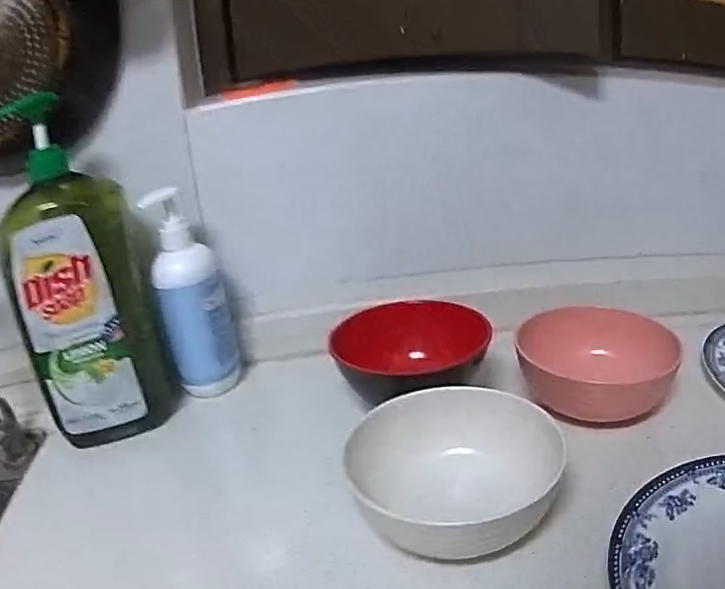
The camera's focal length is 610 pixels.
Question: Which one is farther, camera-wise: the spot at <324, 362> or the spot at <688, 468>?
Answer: spot at <324, 362>

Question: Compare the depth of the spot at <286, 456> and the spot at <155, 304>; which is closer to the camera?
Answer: spot at <286, 456>

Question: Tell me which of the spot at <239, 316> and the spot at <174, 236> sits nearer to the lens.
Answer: spot at <174, 236>

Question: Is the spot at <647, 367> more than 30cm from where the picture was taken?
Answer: yes

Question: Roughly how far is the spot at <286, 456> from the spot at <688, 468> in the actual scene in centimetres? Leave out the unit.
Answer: 27.2

